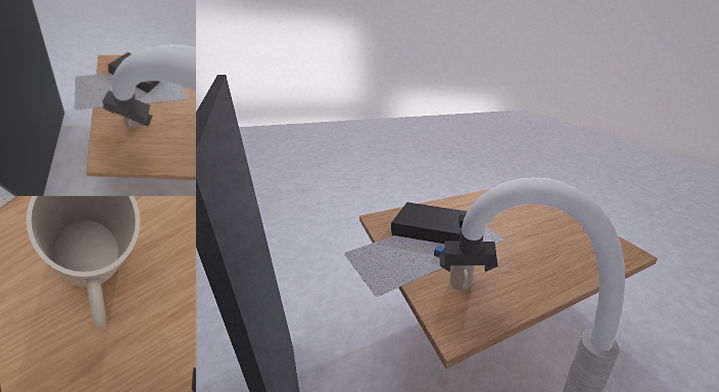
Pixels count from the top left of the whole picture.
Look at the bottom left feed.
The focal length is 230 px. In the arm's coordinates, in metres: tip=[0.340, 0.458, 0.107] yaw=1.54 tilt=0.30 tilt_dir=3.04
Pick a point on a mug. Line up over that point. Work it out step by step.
Mug: pixel (84, 239)
Where the gripper would land: (93, 341)
Offset right in the picture ~ -0.005 m
Offset up in the picture ~ 0.103 m
Picture right, in the arm's axes = (cos(yaw), sin(yaw)) = (cos(1.54), sin(1.54)) = (0.031, 1.000)
Picture up, in the arm's axes = (-sin(yaw), cos(yaw)) = (-1.000, 0.031)
Move = offset right * picture right + offset up * picture up = -0.005 * (0.031, 1.000) + 0.103 * (-1.000, 0.031) = (-0.103, -0.002) m
Goal = tip + move = (0.340, 0.458) + (-0.103, -0.002) = (0.237, 0.456) m
Distance to move = sqrt((-0.103)**2 + (-0.002)**2) = 0.103 m
Lined up before moving (within 0.02 m)? 0.103 >= 0.02, so no
